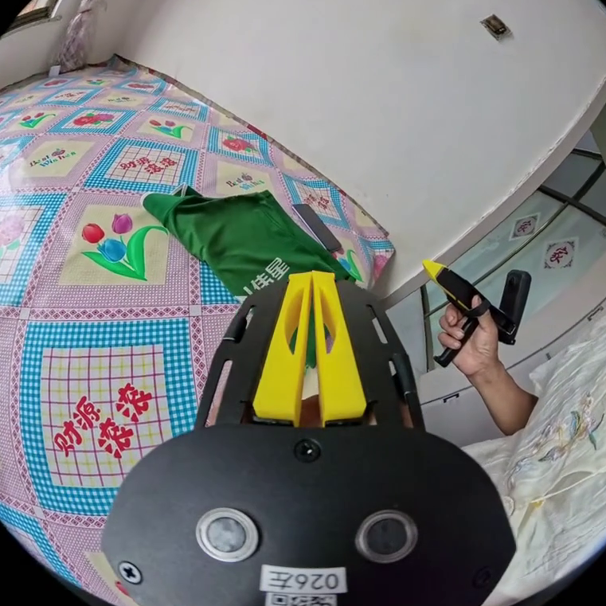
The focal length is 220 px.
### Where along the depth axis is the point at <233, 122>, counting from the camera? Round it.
Maybe 0.78 m.

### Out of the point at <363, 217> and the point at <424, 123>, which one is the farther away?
The point at <363, 217> is the more distant one.

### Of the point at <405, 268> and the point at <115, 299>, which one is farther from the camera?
The more distant is the point at <405, 268>.

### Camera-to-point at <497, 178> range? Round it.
0.58 m.

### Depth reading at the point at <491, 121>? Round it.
Looks like 0.46 m.

